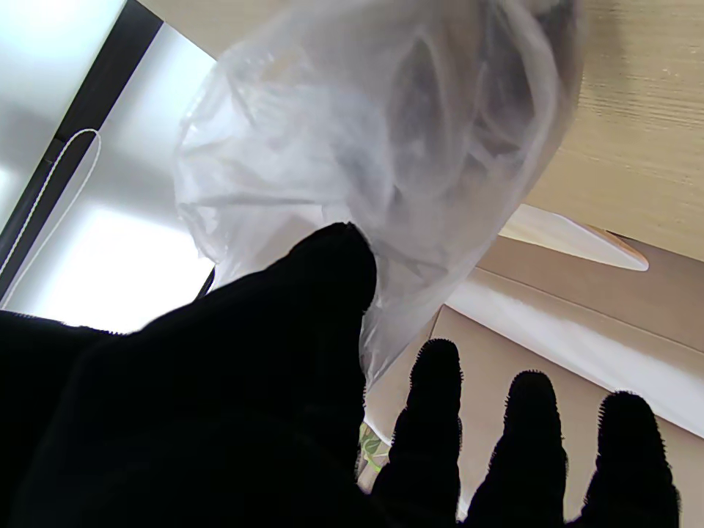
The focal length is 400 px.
What's the camera's distance to pixel x=89, y=169, in millimeters? Answer in JSON. Answer: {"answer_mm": 829}
Between pixel x=695, y=400 and pixel x=16, y=188, what's closest to the camera? Answer in JSON. Answer: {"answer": "pixel x=695, y=400"}
How much distance separates the camera from pixel x=687, y=334, in millimeters? Answer in JSON. Answer: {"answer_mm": 415}
How far is pixel x=674, y=262 from where the picture was taken, in millimeters? Answer in JSON. Answer: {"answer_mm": 444}
Give me the range from the camera to pixel x=71, y=180. Measure in millimeters. Answer in JSON. Answer: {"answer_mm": 821}
